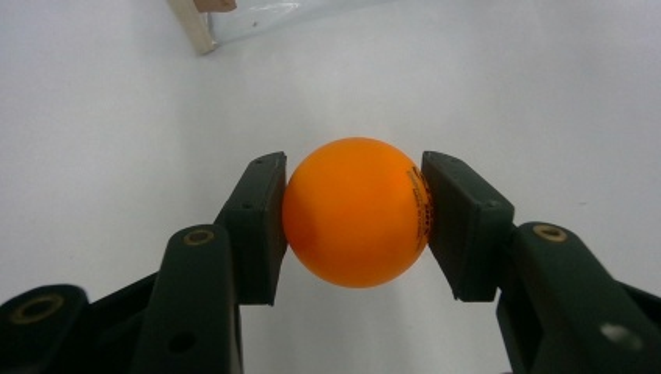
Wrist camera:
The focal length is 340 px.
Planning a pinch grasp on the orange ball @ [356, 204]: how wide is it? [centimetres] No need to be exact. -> 4
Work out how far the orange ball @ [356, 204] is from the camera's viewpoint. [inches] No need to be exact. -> 3
